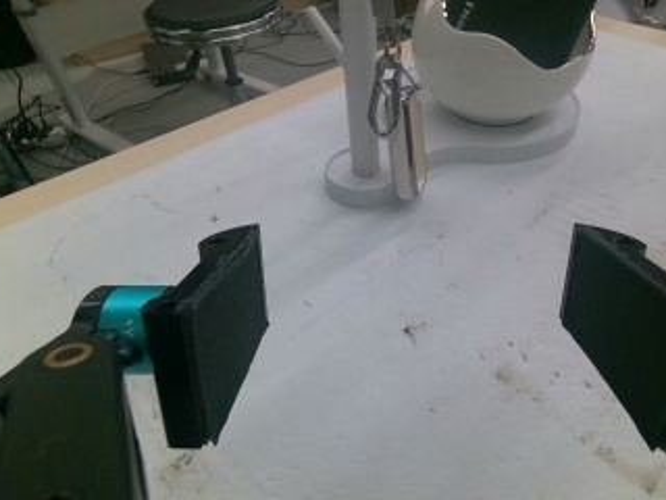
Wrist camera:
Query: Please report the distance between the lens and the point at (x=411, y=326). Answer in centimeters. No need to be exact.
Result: 23
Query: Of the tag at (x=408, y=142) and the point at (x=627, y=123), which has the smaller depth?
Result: tag at (x=408, y=142)
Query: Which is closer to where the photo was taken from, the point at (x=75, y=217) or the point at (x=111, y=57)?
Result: point at (x=75, y=217)
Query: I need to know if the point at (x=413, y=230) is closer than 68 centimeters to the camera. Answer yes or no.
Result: Yes.
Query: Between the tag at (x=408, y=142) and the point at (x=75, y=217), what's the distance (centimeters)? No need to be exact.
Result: 23
